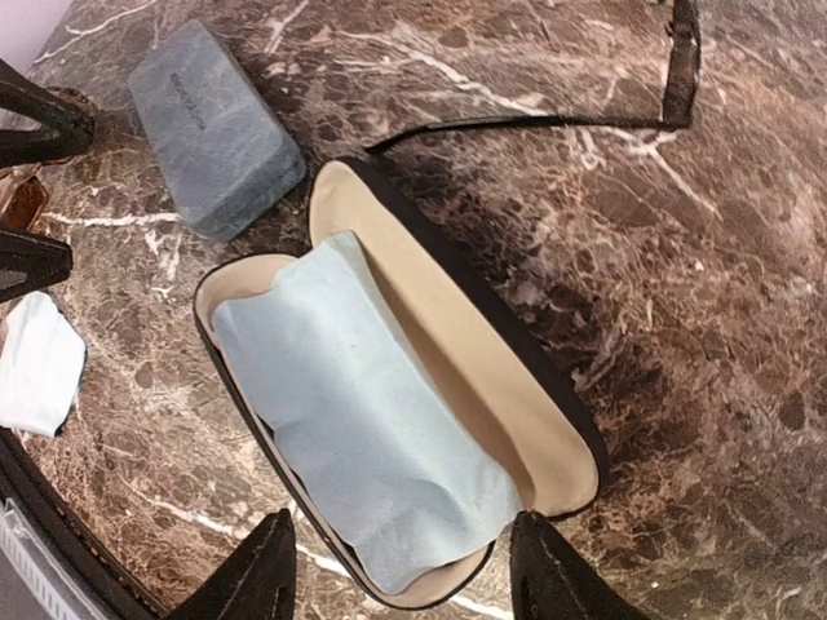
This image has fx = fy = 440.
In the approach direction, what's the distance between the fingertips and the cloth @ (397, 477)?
5.0 cm
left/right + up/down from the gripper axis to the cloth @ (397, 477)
Left by 0.2 cm and down by 3.3 cm
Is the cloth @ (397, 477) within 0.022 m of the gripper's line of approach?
Nope
